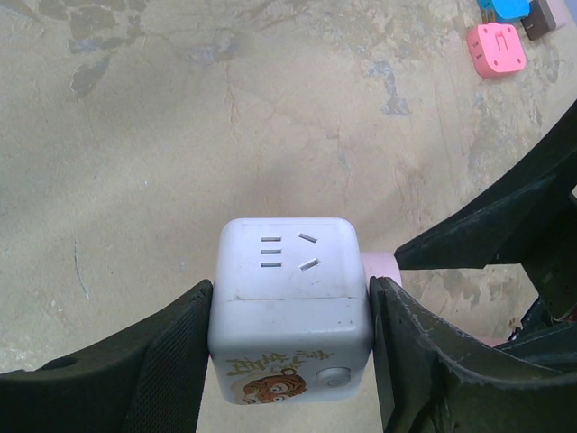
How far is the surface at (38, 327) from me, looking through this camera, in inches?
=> 9.0 in
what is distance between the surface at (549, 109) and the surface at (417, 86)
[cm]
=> 20.3 cm
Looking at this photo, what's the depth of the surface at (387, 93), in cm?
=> 34.7 cm
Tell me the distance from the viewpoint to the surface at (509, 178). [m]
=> 0.177 m
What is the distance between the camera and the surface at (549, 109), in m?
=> 0.437 m
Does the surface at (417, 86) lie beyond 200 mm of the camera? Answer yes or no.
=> yes
